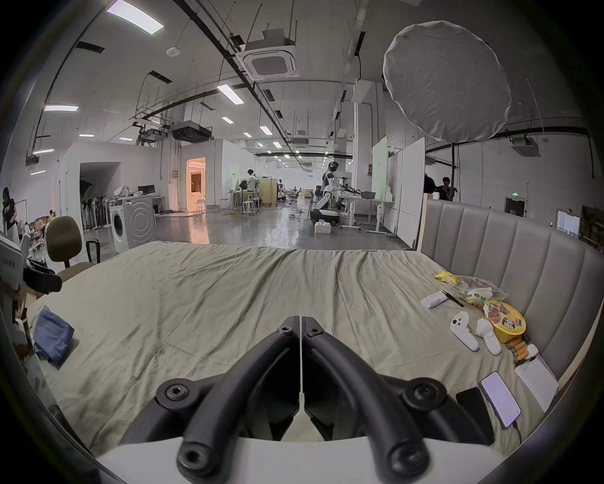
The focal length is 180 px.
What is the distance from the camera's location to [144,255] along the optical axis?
2.624 feet

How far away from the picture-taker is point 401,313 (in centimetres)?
46.8

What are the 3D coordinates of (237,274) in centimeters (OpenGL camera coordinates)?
(-26.2, -13.0, -69.2)

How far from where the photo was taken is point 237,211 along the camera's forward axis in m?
5.909

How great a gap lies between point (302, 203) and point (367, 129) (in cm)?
369.9

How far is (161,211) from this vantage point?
18.987ft

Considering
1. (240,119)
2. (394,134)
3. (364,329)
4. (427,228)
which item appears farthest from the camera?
(240,119)

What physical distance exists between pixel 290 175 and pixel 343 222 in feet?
11.927

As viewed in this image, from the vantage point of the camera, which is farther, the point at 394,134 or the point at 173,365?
the point at 394,134

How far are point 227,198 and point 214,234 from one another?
3.775 m

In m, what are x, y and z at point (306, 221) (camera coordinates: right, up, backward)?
(0.129, 0.580, -4.840)

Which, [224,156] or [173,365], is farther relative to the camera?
[224,156]

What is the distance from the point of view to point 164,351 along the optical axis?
27.9cm

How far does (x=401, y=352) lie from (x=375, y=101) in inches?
282.47

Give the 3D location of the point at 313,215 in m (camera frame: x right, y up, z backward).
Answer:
(0.270, 0.649, -4.214)

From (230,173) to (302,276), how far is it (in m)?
7.458

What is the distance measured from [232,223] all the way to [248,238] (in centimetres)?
160.1

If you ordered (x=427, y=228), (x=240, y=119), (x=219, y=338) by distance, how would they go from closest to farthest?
(x=219, y=338), (x=427, y=228), (x=240, y=119)

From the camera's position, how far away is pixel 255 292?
1.879ft

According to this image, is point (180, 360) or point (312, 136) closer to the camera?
point (180, 360)

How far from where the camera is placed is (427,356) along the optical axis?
298 mm

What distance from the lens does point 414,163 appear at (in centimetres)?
237.9

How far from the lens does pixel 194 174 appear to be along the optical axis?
21.552 feet
